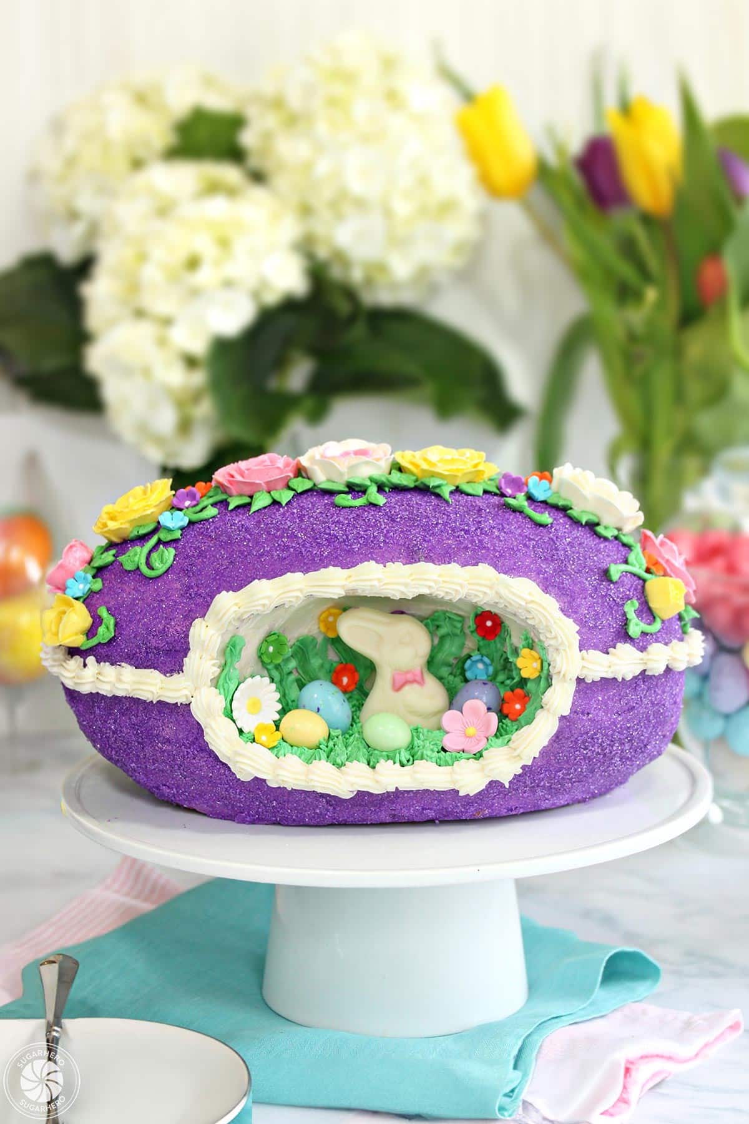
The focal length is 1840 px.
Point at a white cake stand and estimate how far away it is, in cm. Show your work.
Pixel: (396, 890)
Edge pixels: (77, 827), (705, 809)
Apparent size = √((705 − 77)² + (827 − 809)²) = 628 px
Real size ≈ 25.7 cm
Depth = focal length × real size / apparent size = 1840 × 25.7 / 628 = 75.3 cm
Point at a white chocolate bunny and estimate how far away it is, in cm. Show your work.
Pixel: (396, 665)
Edge pixels: (363, 608), (432, 729)
Apparent size = √((432 − 363)² + (729 − 608)²) = 139 px
Real size ≈ 5.7 cm
Depth = focal length × real size / apparent size = 1840 × 5.7 / 139 = 75.5 cm
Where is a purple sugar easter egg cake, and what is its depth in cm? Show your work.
Pixel: (372, 636)
Edge pixels: (44, 636), (700, 636)
Apparent size = 700 − 44 = 656 px
Real size ≈ 26.4 cm
Depth = focal length × real size / apparent size = 1840 × 26.4 / 656 = 74.0 cm
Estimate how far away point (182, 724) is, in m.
0.735
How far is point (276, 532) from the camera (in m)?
0.733
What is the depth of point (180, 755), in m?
0.739
